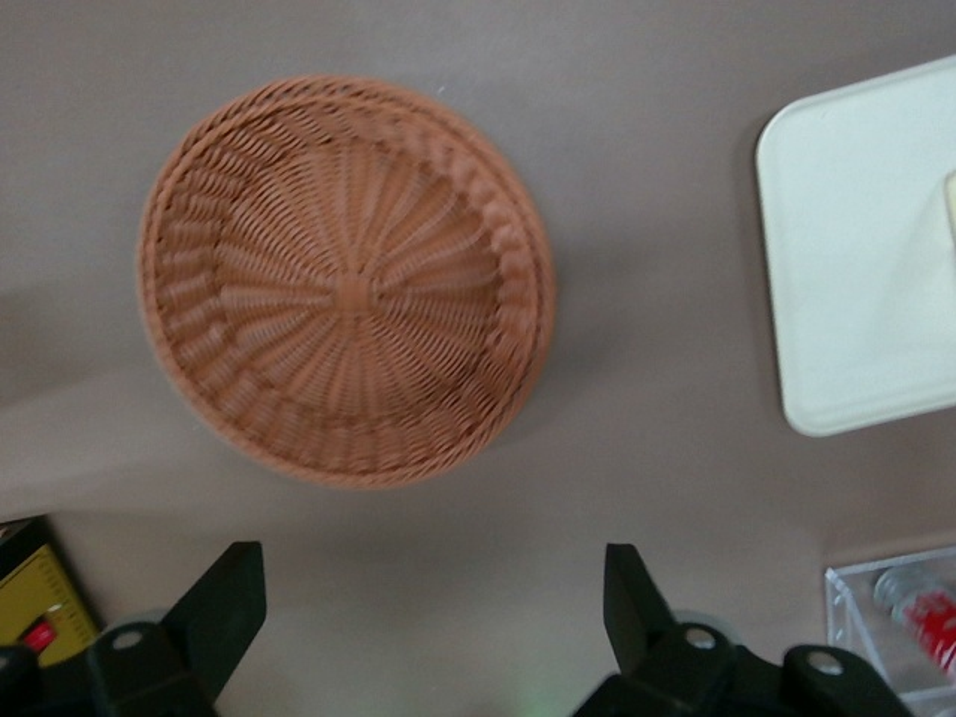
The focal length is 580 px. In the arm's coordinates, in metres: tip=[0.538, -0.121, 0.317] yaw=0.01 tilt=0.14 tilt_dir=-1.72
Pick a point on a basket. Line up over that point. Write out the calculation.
Basket: pixel (347, 280)
Where the gripper would land: (472, 318)
Offset right in the picture ≈ -0.096 m
Offset up in the picture ≈ 0.030 m
Picture right, in the arm's axes = (cos(yaw), sin(yaw)) = (cos(0.01), sin(0.01)) = (1.000, 0.010)
Picture up, in the arm's axes = (-sin(yaw), cos(yaw)) = (-0.010, 1.000)
Move = offset right × picture right + offset up × picture up = -0.096 × (1.000, 0.010) + 0.030 × (-0.010, 1.000) = (-0.096, 0.029) m
New position = tip + move = (0.538, -0.121) + (-0.096, 0.029) = (0.442, -0.092) m
Length of the move = √((-0.096)² + 0.029²) = 0.100 m
Lined up already (within 0.02 m)? 0.100 ≥ 0.02, so no
